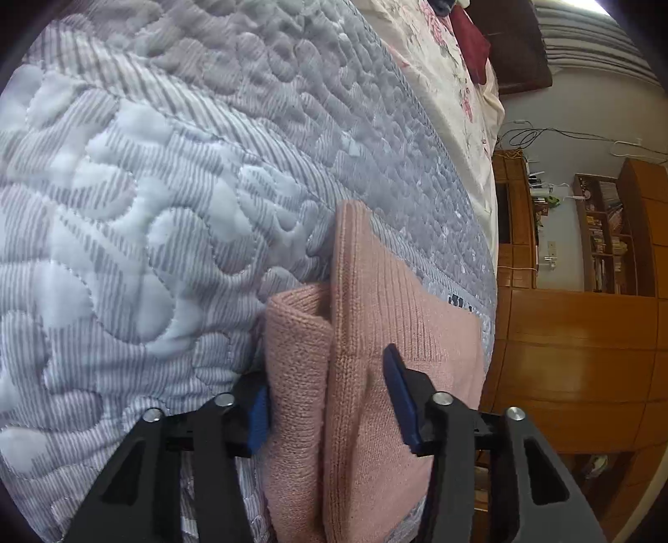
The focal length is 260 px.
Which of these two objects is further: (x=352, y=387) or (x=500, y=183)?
(x=500, y=183)

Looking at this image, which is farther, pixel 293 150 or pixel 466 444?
pixel 293 150

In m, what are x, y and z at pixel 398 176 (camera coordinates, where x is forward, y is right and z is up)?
(0.196, 0.054, 0.090)

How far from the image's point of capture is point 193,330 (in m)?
0.07

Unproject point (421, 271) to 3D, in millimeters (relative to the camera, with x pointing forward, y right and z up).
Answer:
(248, 88, 13)

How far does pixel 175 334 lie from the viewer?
0.06 m

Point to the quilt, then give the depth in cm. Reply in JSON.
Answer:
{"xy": [146, 209], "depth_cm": 5.3}

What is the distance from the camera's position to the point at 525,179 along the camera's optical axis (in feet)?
4.97

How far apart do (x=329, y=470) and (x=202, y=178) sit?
11.9 centimetres

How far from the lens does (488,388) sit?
144.4cm

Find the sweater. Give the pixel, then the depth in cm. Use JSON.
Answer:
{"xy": [376, 334], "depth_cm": 12.0}

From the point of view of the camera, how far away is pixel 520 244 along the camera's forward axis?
4.920 ft

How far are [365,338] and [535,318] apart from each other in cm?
185.1

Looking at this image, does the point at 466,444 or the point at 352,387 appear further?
the point at 352,387

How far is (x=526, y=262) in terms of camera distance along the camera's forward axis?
1.45m

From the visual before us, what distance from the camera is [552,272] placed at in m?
1.69

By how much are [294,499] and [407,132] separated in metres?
0.28

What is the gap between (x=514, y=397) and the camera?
1.30m

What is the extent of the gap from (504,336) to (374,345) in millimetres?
1804
